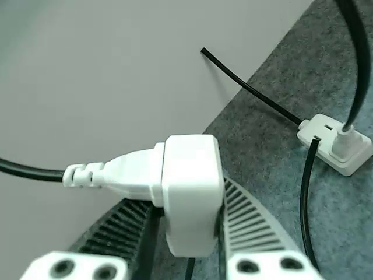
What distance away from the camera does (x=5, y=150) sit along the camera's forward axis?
21.9 cm

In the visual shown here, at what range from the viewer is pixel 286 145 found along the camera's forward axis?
0.840ft

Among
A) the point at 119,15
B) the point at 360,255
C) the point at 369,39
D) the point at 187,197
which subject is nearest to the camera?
the point at 187,197

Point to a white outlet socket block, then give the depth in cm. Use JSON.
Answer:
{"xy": [189, 187], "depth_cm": 9.4}

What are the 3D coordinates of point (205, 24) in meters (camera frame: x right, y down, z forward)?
(0.018, -0.112, 0.256)

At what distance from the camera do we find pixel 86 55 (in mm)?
218

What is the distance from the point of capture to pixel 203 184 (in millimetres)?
93

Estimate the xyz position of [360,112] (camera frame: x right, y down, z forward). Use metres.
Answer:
(0.151, -0.025, 0.229)

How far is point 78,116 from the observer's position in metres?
0.237

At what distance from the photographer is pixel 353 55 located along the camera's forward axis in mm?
258

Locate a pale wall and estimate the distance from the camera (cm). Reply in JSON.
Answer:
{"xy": [116, 69], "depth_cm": 23.5}

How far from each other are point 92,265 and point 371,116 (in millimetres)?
242

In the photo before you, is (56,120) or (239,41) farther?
(239,41)

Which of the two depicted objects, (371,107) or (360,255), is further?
(371,107)

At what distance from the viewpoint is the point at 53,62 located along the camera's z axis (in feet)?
0.681

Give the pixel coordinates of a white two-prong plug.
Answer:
(125, 172)

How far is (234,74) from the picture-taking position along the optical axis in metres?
0.281

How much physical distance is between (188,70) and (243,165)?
11.4 centimetres

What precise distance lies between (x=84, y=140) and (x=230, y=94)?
0.551 feet

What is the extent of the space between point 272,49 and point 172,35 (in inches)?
5.09
